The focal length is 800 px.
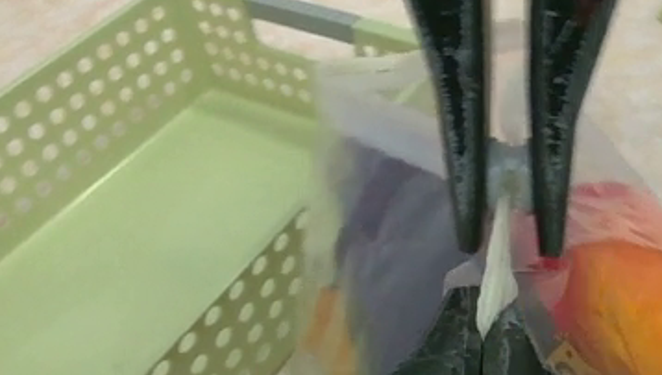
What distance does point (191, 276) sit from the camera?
0.454 metres

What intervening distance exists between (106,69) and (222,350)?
23.0 centimetres

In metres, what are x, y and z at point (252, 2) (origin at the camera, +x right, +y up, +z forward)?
(-0.044, 0.110, 0.495)

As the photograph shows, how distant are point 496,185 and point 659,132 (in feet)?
1.195

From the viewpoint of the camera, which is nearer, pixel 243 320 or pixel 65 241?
pixel 243 320

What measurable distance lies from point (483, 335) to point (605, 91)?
1.393 ft

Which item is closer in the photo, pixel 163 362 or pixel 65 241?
pixel 163 362

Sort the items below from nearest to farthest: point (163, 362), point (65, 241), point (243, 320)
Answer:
point (163, 362), point (243, 320), point (65, 241)

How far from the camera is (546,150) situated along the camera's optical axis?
13.6cm

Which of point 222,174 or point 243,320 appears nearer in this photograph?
point 243,320

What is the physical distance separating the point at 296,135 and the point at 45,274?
0.165 m

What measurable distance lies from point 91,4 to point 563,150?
0.636 metres

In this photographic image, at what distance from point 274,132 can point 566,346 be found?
370mm

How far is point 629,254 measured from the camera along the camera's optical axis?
203mm

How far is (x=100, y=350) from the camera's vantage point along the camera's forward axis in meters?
0.430

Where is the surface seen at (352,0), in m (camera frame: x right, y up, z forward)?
(0.019, 0.147, 0.641)

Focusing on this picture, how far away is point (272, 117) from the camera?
1.786ft

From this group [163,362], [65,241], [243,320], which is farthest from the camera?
[65,241]

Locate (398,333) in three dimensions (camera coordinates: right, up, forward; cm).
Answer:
(1.4, -3.0, 16.4)

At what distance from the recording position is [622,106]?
48.9 centimetres

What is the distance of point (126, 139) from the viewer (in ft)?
1.759

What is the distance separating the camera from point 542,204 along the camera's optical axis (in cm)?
14.2

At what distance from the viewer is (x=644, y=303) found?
0.192m
